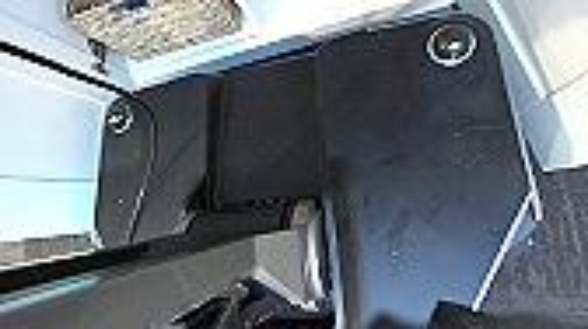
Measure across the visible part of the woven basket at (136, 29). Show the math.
True span ≈ 31.9 cm
Endpoints: (78, 29), (236, 29)
Apparent span = 236 − 78 = 158 px
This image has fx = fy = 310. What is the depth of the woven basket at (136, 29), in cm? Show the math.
Depth = focal length × true span ÷ apparent span = 310 × 31.9 ÷ 158 = 62.6 cm
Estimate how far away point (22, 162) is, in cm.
52.6
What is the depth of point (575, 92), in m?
0.380
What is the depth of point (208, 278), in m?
0.184
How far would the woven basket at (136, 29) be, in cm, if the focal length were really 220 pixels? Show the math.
Depth = focal length × true span ÷ apparent span = 220 × 31.9 ÷ 158 = 44.4 cm
